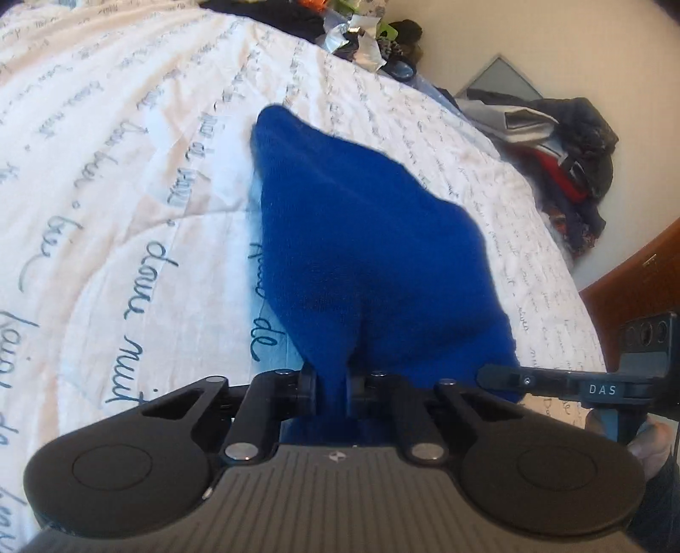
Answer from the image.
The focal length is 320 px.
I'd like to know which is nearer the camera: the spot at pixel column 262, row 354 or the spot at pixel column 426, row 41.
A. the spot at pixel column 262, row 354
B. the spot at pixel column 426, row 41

A.

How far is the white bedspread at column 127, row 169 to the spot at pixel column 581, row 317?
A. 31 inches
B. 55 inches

A.

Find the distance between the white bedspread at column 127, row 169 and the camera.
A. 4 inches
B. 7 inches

B.

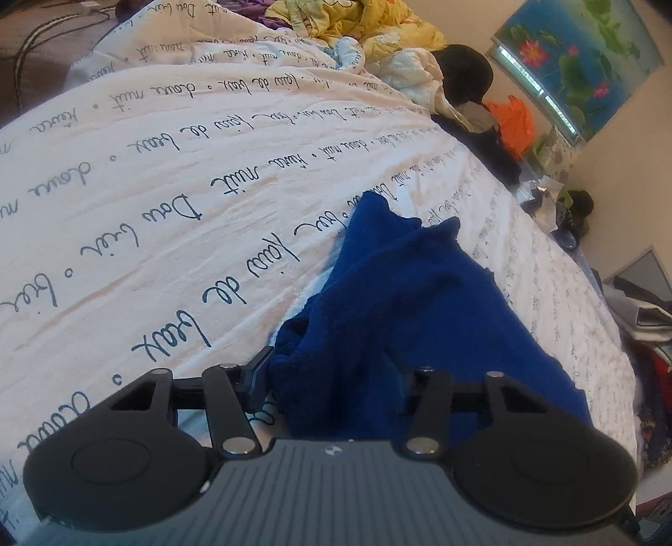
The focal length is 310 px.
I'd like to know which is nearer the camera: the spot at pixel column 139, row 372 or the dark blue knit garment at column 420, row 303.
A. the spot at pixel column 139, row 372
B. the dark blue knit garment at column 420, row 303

A.

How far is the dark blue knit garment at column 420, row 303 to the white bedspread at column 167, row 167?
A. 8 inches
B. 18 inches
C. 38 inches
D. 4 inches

A.

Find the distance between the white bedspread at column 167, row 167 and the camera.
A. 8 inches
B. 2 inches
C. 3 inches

A.

